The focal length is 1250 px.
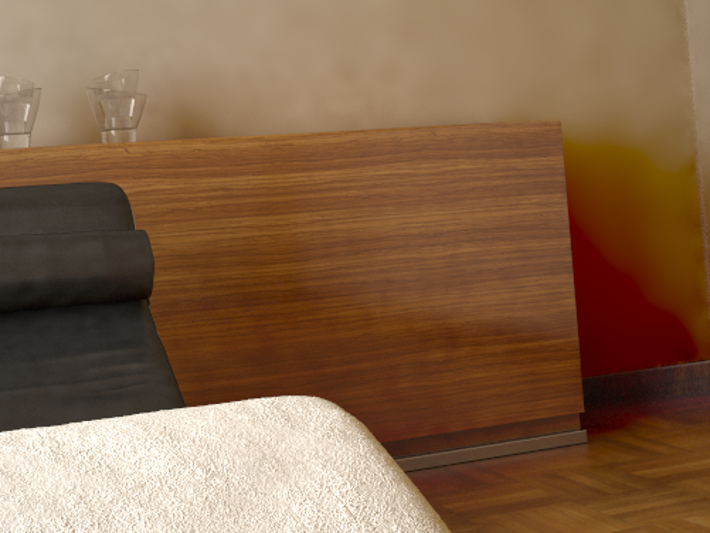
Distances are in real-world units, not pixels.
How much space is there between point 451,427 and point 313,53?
1.15 m

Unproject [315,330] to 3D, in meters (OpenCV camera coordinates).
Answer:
(-0.10, 0.16, 3.25)

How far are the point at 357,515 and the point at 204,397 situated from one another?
1.94m

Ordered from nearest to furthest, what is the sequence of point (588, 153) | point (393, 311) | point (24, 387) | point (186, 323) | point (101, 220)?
1. point (24, 387)
2. point (101, 220)
3. point (186, 323)
4. point (393, 311)
5. point (588, 153)

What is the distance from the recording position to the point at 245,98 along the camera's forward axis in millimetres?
3613

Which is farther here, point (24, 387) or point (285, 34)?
point (285, 34)

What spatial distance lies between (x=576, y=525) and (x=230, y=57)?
5.37ft

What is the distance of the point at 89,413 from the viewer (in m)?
2.11

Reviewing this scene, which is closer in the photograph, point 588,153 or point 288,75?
point 288,75

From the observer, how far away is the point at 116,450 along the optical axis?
134 centimetres

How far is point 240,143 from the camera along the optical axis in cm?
316

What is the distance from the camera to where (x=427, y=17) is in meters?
3.82

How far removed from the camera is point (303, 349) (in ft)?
10.6

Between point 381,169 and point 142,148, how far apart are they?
25.3 inches

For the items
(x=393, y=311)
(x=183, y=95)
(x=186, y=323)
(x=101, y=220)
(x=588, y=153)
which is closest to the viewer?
(x=101, y=220)

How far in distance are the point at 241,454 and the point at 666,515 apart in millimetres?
1706

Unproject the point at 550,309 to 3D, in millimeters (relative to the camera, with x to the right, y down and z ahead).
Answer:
(538, 115, 3506)

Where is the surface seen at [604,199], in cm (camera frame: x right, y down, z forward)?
(81, -22, 408)

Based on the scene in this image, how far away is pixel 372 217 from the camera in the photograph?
3.30 metres

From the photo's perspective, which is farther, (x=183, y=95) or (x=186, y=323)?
(x=183, y=95)

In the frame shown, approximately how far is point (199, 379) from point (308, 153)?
0.63 m

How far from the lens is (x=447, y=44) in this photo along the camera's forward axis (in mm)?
3850

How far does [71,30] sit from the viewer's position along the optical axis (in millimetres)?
3418
